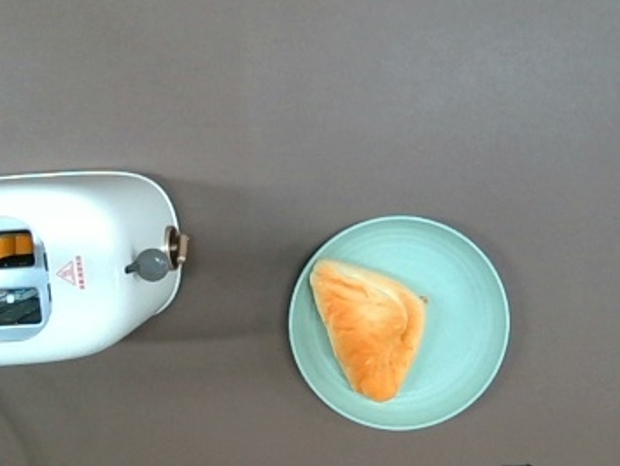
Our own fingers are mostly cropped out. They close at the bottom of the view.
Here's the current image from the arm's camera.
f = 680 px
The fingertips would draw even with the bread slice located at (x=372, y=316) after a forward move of 42.0 centimetres.
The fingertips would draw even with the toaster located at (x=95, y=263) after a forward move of 31.3 centimetres.
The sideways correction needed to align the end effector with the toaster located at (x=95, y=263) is 16.9 centimetres to the left.
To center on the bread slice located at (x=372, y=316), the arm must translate right.
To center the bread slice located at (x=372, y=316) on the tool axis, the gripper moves 2.6 centimetres to the right and 7.4 centimetres down.
